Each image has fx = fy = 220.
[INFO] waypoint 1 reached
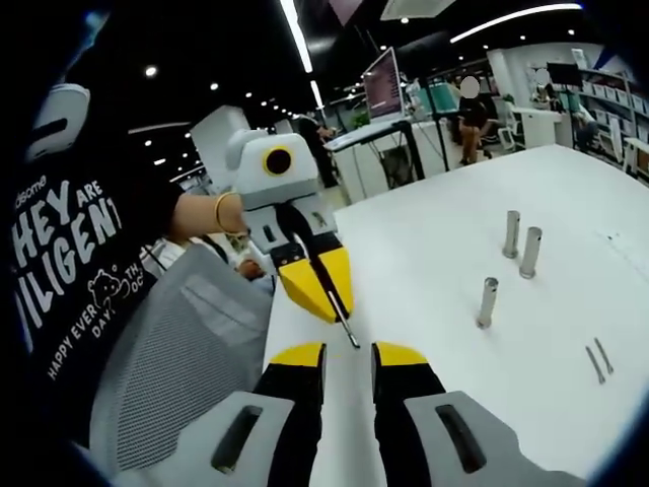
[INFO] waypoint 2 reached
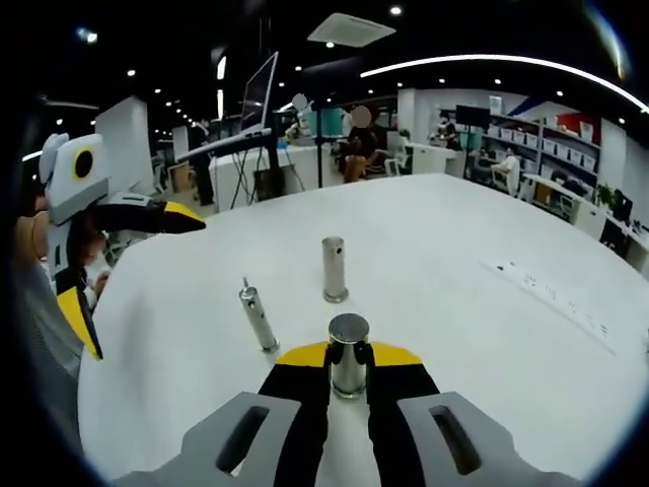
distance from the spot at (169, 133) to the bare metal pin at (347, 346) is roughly 5882 millimetres
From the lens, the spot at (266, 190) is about 1989 millimetres away.
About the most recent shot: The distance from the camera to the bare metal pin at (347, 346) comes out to 99 millimetres.
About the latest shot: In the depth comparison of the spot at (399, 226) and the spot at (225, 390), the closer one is the spot at (225, 390).
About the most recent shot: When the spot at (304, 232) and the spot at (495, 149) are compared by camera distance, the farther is the spot at (495, 149).
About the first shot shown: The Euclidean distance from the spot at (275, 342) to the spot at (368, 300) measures 142 millimetres.
